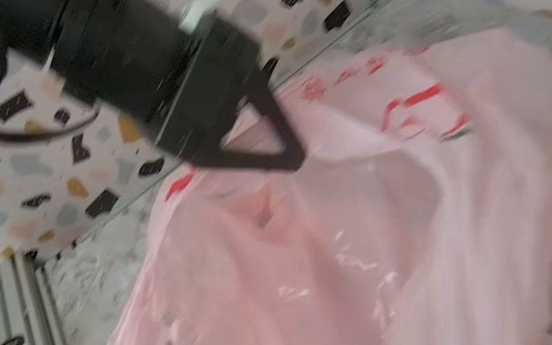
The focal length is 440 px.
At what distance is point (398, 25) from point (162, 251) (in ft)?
1.863

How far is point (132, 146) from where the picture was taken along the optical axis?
69.5cm

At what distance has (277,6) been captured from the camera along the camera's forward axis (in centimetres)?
74.8

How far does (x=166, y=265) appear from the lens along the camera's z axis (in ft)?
0.821

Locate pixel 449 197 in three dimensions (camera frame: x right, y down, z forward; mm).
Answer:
(81, 13, 221)

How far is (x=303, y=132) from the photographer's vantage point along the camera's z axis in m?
0.291

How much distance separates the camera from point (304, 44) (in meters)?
0.800

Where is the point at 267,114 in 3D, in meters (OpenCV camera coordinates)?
(-0.007, -0.030, 0.267)

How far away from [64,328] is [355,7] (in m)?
0.671

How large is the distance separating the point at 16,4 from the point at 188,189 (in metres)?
0.123

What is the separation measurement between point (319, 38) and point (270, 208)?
55.5 cm

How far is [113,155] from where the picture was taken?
2.237 feet

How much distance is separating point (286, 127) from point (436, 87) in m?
0.084

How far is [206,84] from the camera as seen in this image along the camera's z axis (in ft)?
0.695

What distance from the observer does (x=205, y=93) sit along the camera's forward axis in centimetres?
21.2

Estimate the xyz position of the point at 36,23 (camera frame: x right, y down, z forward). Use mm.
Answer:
(-107, -61, 196)

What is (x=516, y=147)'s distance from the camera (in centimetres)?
22.5

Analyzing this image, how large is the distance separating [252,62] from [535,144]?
0.448ft
